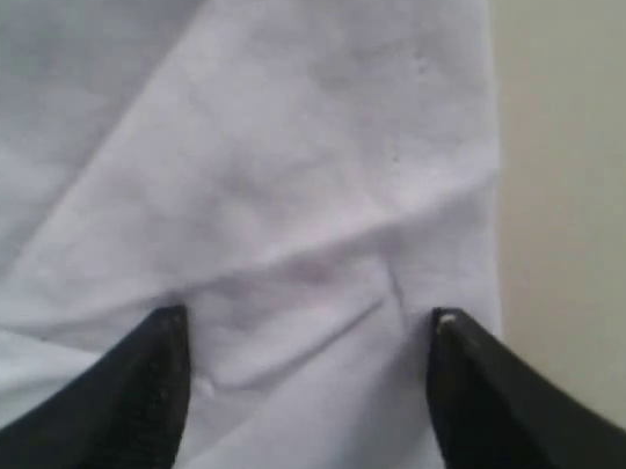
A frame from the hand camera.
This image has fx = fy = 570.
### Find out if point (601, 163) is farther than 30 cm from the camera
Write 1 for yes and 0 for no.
0

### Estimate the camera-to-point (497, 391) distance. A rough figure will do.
9 cm

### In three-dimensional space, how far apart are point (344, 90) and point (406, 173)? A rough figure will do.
2 cm

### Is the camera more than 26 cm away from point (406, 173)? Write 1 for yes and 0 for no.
0

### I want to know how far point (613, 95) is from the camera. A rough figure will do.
11 cm

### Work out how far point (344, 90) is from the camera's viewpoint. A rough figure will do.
11 cm

